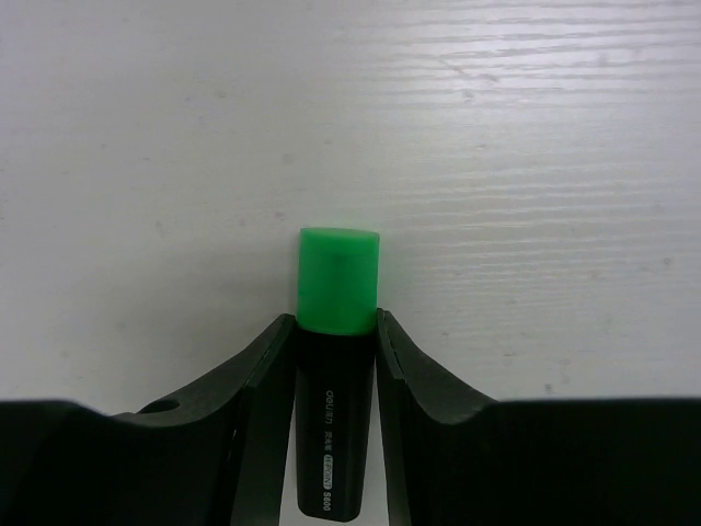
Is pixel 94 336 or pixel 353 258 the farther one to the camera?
pixel 94 336

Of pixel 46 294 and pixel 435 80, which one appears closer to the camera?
pixel 435 80

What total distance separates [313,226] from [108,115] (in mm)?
79

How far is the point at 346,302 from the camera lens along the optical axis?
13.2 cm

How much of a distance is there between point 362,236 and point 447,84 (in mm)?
55

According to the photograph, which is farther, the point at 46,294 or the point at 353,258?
the point at 46,294

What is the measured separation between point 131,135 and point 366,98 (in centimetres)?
8.0

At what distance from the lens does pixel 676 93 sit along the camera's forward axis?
13.3cm

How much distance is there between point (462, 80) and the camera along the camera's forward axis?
136 millimetres

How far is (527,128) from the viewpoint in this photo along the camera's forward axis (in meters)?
0.137

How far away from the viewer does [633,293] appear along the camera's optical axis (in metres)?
0.144

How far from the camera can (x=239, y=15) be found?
137mm

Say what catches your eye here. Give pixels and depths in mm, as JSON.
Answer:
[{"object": "green-capped black plastic highlighter", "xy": [337, 279], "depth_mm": 131}, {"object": "white table", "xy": [526, 164], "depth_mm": 139}]

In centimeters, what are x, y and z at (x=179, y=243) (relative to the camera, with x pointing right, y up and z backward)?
(-6.1, 0.8, -15.2)

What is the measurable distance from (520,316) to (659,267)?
48 millimetres

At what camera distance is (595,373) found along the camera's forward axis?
0.150 m

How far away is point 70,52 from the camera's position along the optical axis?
14.3 cm

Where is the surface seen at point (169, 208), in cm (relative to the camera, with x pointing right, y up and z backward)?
(-6.4, 2.0, -15.0)
